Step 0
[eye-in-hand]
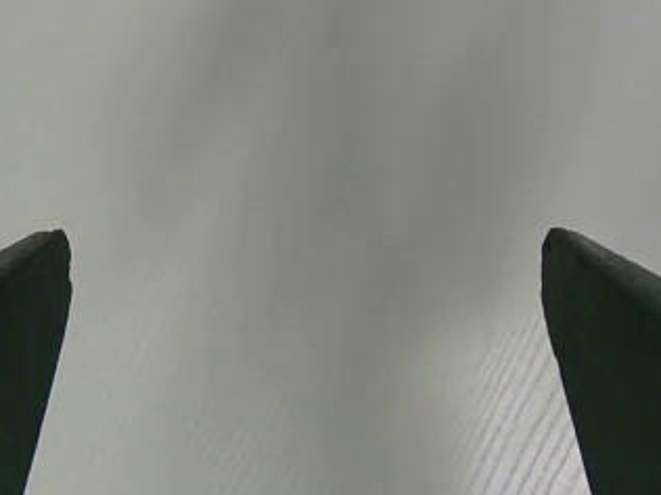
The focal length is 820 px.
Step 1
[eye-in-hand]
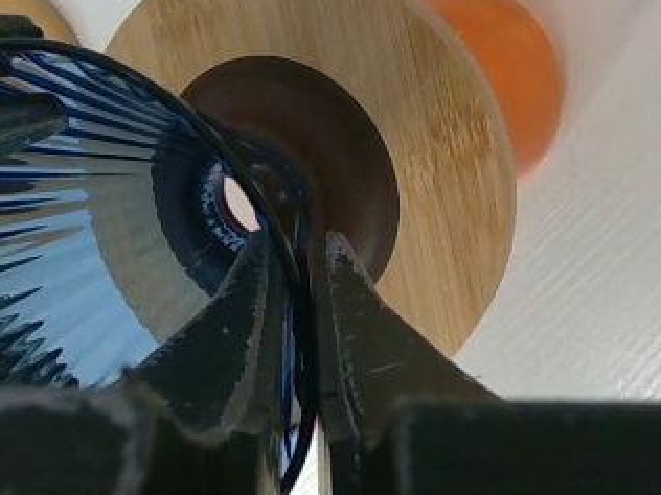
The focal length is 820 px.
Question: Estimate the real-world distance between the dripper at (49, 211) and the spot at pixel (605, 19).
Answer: Straight line: 21.1 cm.

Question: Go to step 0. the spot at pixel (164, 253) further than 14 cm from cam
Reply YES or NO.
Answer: YES

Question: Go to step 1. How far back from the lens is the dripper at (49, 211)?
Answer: The dripper at (49, 211) sits about 17.2 cm away.

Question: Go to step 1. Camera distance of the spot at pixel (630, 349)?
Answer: Looks like 32.3 cm.

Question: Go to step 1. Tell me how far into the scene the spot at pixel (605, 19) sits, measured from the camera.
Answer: 28.9 cm or so.

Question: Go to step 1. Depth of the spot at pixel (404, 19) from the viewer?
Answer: Its depth is about 18.0 cm.

